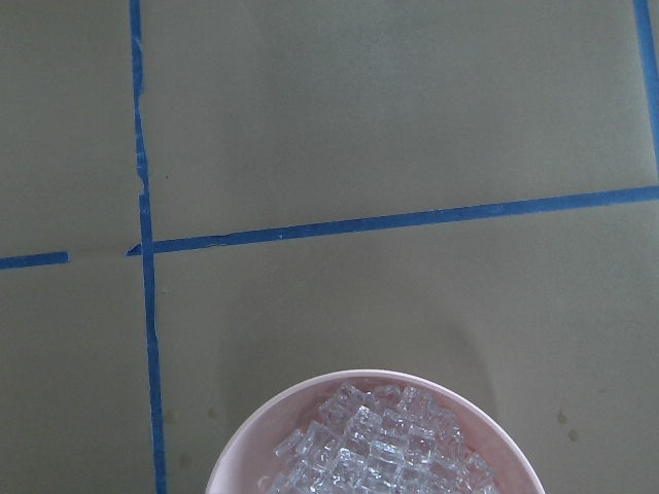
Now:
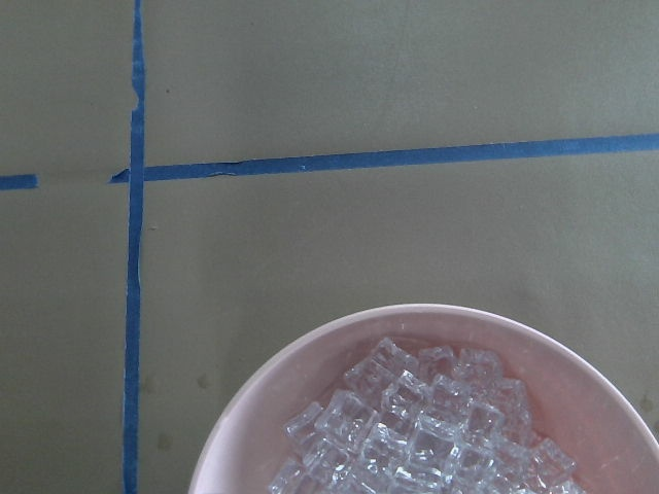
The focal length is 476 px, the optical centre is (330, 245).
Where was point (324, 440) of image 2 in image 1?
[303, 462]
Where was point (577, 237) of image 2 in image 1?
[503, 285]
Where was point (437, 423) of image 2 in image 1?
[385, 447]
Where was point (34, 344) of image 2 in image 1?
[78, 388]
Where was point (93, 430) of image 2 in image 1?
[129, 454]
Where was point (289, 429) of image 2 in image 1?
[277, 453]
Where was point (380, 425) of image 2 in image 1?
[344, 449]
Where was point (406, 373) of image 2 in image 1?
[362, 408]
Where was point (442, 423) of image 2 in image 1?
[389, 446]
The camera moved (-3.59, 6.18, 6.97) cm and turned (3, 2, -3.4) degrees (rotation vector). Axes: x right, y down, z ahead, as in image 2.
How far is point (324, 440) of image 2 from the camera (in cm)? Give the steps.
In image 1: (303, 462)
Lens distortion: small
Corrected for the turn = (303, 462) rotated by (-3, -2, 3.4) degrees = (271, 491)
Shift in x = 271 - 324 = -53 px
Pixels from centre = 271 - 330 = -59 px
Depth = (focal length * move right - pixels from centre * move ahead) / shift = (476 * (-3.59) - (-59) * 6.97) / (-53) = (-1708.84 - (-411.23)) / (-53) = -1297.61 / (-53) = 24.5 cm
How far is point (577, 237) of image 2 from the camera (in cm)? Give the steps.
In image 1: (503, 285)
Lens distortion: small
Corrected for the turn = (503, 285) rotated by (-3, -2, 3.4) degrees = (482, 319)
Shift in x = 482 - 577 = -95 px
Pixels from centre = 482 - 330 = 152 px
Depth = (focal length * move right - pixels from centre * move ahead) / shift = (476 * (-3.59) - 152 * 6.97) / (-95) = (-1708.84 - 1059.44) / (-95) = -2768.28 / (-95) = 29.1 cm
